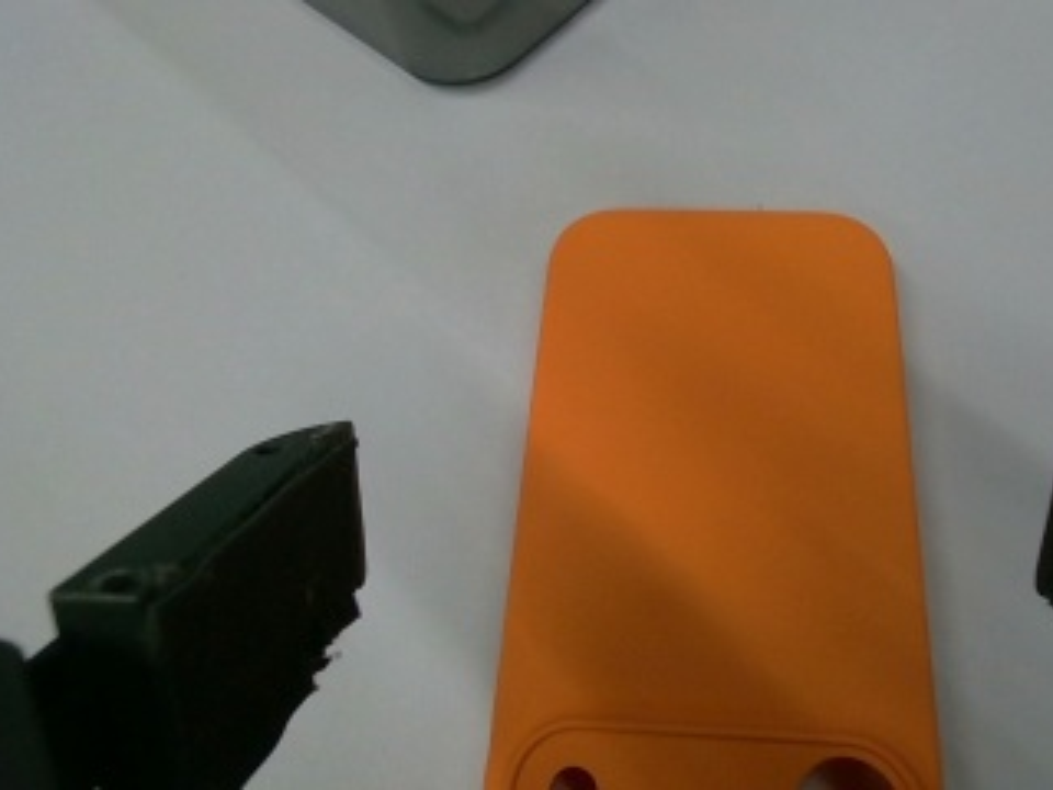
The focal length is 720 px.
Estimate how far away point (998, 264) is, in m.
0.161
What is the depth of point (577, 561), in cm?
13.6
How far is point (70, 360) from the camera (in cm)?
16.8
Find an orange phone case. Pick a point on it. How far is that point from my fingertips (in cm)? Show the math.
Where the fingertips would meet: at (683, 436), depth ≈ 11.2 cm
Orange phone case: at (719, 633), depth ≈ 12.8 cm
Ahead = object depth - fingertip depth = 12.8 - 11.2 = 1.6 cm
Right of the fingertips ≈ 0.8 cm
Down from the fingertips ≈ 3.6 cm
Straight-line distance = √(ahead² + right² + down²) = √(1.6² + 0.8² + 3.6²) = 4.0 cm
